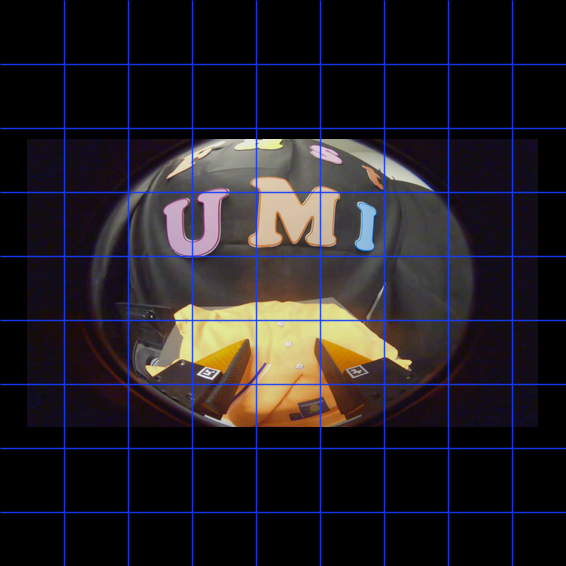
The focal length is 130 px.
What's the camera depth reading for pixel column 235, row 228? I'd say 36.7 centimetres.
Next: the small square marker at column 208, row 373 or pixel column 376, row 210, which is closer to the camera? Closer: the small square marker at column 208, row 373
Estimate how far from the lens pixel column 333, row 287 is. It's roughly 60.0 centimetres from the lens.
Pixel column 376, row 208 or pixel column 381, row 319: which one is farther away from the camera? Pixel column 381, row 319 is deeper.
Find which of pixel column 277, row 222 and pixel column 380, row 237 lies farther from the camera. Looks like pixel column 380, row 237.
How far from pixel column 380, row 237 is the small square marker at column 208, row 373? It comes to 80.8 centimetres.
